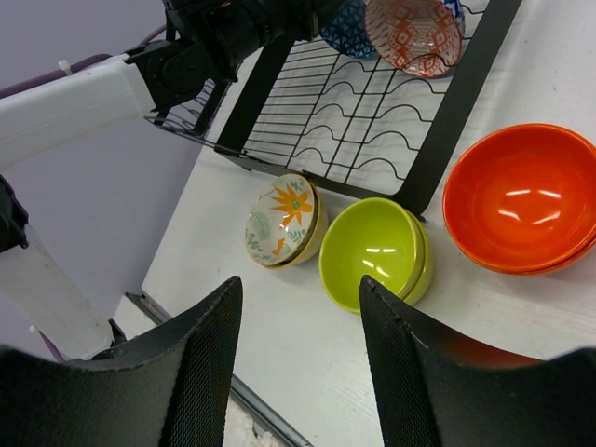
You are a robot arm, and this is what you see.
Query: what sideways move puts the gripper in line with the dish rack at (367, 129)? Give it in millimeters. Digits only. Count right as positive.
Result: +80
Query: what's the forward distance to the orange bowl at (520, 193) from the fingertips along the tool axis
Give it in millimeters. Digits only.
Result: 135
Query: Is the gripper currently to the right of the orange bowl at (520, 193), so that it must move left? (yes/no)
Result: No
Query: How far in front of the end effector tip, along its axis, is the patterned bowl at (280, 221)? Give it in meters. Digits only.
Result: 0.255
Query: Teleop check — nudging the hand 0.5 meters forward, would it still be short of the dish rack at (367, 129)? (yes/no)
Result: No
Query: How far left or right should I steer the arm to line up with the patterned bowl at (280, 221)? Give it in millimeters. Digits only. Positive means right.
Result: -34
